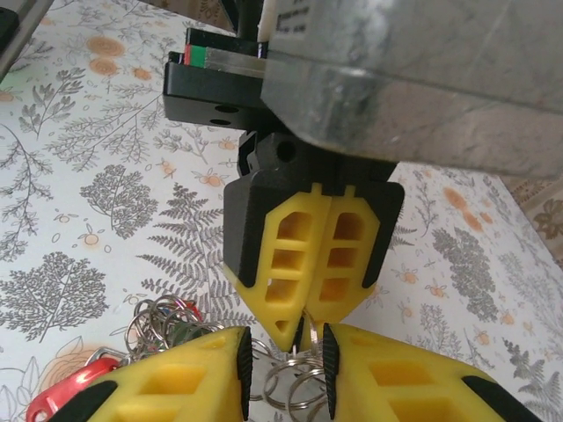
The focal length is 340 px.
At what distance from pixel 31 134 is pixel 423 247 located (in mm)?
407

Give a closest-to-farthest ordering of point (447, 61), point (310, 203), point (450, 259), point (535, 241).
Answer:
point (447, 61)
point (310, 203)
point (450, 259)
point (535, 241)

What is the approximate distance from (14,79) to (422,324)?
0.447m

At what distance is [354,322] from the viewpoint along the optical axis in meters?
0.300

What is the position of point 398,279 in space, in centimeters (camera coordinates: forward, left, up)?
(35.2, -11.7, -7.0)

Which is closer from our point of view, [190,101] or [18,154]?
[190,101]

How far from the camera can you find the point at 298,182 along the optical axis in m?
0.101

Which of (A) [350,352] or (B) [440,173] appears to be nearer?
(A) [350,352]

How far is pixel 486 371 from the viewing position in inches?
12.75

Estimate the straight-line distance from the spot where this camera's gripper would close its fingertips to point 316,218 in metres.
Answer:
0.037

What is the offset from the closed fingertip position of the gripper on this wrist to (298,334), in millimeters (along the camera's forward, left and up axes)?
(28, -4, -8)

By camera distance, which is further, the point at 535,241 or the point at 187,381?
the point at 535,241

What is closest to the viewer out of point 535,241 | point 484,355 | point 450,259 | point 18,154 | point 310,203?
point 310,203

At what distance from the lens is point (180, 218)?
11.58 inches

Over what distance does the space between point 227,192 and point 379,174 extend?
0.053 m

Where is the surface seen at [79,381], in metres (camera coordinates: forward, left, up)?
(0.184, 0.111, -0.092)

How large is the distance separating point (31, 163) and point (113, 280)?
12.2 centimetres

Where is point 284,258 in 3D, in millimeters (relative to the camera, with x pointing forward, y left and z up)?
(113, 0, -16)

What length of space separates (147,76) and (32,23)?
0.129 meters

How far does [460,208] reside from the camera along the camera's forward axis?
484 millimetres

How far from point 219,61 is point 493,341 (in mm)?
391

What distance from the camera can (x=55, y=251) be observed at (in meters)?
0.238

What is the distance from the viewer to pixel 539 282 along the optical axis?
17.77 inches

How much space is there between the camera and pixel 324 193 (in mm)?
104

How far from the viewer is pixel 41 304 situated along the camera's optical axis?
0.705 ft

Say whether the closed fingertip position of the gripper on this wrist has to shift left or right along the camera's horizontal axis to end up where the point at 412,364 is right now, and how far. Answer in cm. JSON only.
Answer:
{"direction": "right", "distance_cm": 2.5}

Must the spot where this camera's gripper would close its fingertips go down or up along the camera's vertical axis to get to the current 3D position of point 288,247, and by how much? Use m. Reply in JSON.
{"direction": "up", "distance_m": 0.024}
